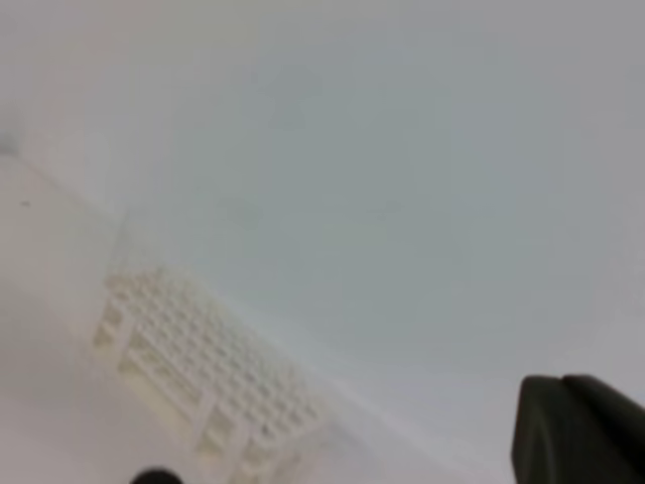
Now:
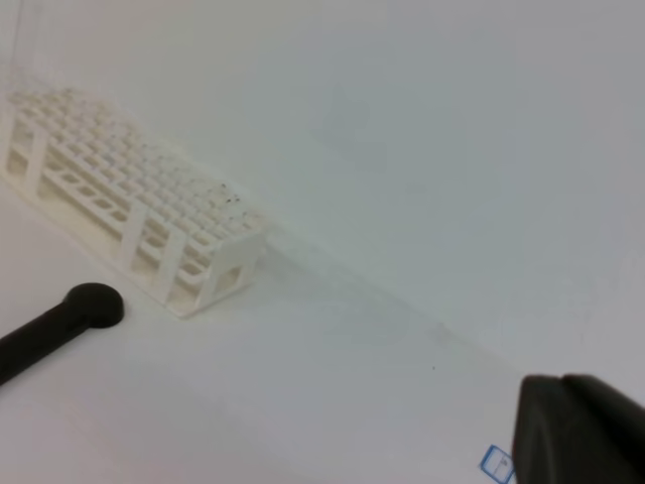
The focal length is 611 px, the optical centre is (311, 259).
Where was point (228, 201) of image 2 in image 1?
[293, 388]
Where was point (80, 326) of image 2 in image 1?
out of view
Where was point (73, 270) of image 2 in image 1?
[143, 451]
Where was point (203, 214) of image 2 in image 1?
[268, 403]
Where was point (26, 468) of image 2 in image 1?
out of view
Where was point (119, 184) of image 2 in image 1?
[194, 371]
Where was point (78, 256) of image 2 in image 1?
[149, 435]
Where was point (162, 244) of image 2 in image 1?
[228, 431]
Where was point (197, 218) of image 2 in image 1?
[262, 408]
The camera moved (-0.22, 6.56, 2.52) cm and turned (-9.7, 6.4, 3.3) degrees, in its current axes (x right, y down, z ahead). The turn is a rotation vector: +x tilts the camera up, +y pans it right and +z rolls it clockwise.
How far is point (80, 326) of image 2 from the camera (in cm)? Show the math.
Match in image 1: out of view, so can't triangulate
Estimated depth ≈ 38.1 cm
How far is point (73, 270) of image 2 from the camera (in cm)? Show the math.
Match in image 1: (143, 451)
Lens distortion: small
With the camera's turn undone = (143, 451) rotated by (9.7, -6.4, -3.3) degrees = (84, 358)
Disparity in y = 358 - 270 = 88 px
Pixels from centre = 358 - 259 = 99 px
Depth = (focal length · move down - pixels from centre · move ahead) / disparity = (611 · 6.56 - 99 · 2.52) / 88 = (4008.16 - 249.48) / 88 = 3758.68 / 88 = 42.7 cm
